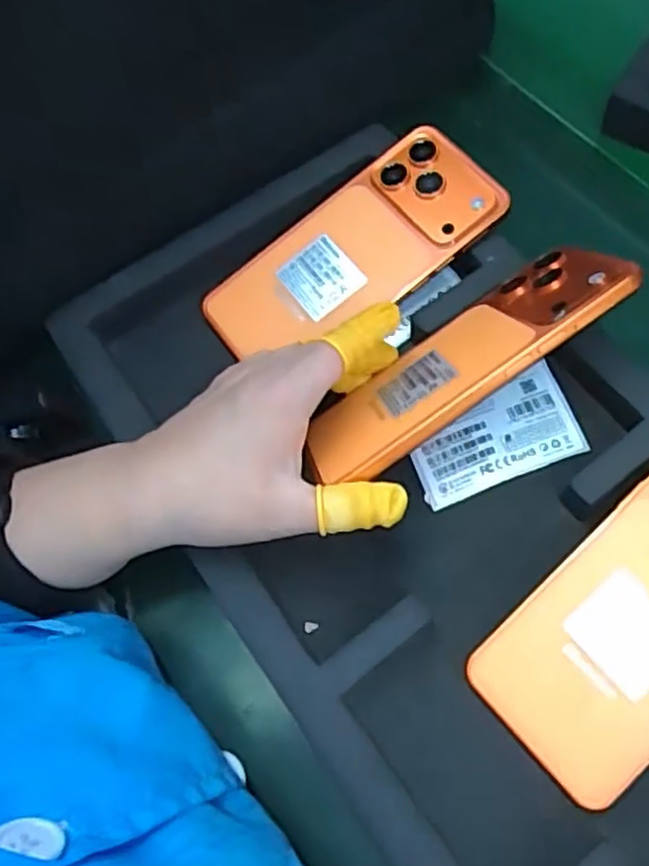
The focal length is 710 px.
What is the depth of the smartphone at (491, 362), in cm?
32.4
